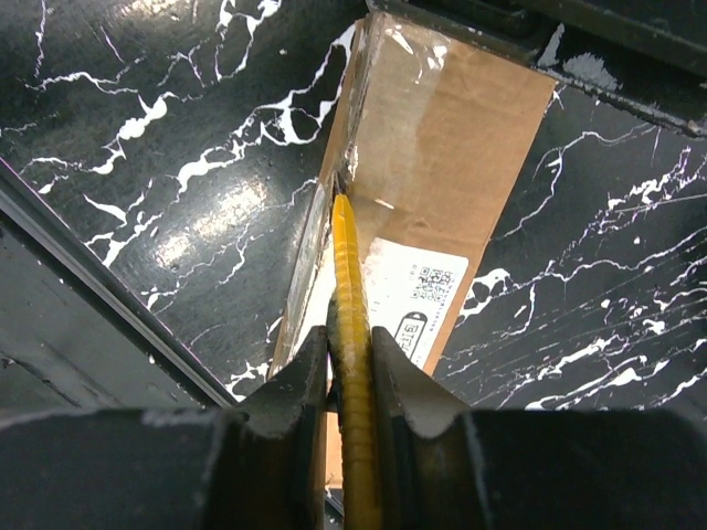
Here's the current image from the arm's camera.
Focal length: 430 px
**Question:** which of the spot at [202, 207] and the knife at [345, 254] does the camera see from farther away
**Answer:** the spot at [202, 207]

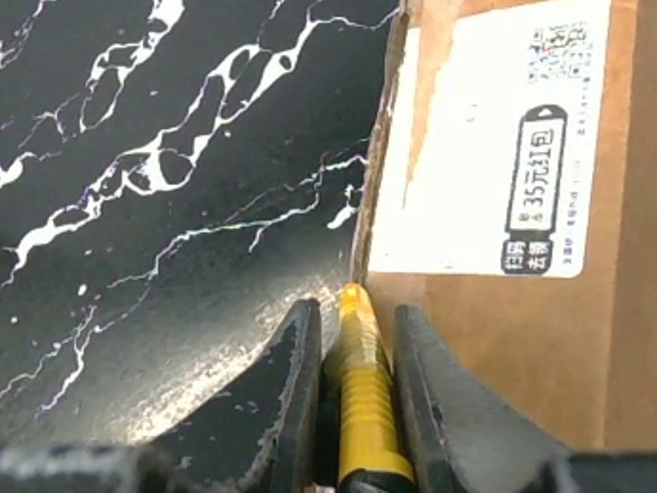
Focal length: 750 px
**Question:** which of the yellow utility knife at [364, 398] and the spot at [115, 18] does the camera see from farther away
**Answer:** the spot at [115, 18]

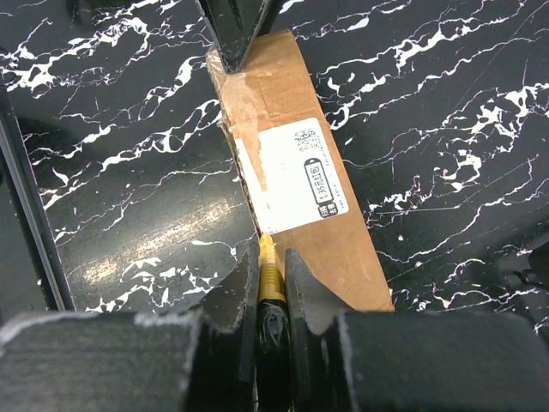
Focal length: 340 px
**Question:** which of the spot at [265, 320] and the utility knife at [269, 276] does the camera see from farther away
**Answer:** the utility knife at [269, 276]

